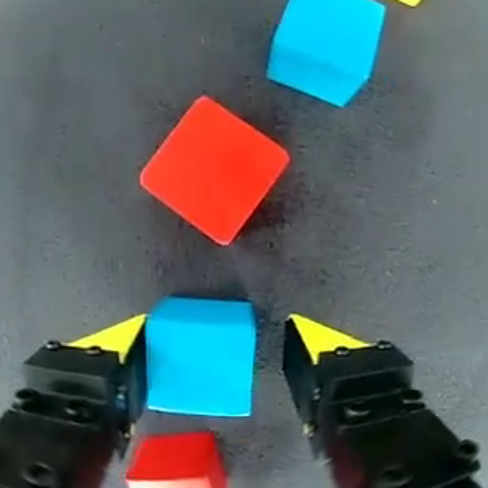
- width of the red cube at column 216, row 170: 3 cm
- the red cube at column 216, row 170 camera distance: 9 cm
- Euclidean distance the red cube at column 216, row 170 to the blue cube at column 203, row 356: 5 cm
